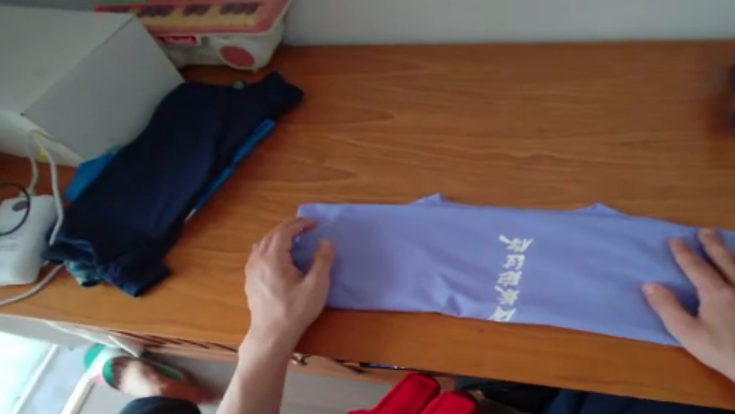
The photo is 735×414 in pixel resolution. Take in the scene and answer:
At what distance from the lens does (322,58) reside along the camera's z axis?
0.709 metres

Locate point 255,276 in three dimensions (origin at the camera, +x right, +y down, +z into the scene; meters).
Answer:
(-0.106, 0.087, 0.410)

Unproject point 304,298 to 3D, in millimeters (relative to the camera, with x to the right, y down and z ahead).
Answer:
(-58, 110, 389)

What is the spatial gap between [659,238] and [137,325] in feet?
1.842

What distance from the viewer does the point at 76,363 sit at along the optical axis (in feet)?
3.403

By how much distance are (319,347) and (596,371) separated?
25.5 cm

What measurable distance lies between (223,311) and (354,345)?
156 millimetres

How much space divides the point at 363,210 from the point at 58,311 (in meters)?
0.384

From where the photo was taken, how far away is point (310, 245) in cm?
45.7

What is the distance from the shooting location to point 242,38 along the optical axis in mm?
653

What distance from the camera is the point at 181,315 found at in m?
0.468

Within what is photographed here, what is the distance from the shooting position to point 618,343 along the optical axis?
36.1cm

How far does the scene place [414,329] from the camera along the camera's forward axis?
0.398 meters

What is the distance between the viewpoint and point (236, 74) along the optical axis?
71.0 centimetres

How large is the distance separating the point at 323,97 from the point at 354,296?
0.389 m

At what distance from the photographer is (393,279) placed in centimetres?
42.2

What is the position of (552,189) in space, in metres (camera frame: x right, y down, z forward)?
(0.200, -0.023, 0.487)
